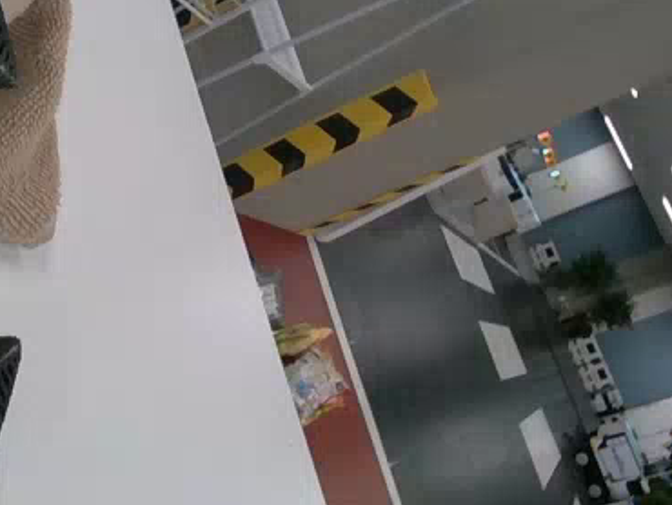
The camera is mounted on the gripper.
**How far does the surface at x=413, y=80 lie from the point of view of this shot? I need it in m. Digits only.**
2.10

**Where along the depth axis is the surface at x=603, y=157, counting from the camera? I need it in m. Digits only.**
11.38

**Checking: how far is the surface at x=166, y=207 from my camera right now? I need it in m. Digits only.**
0.36

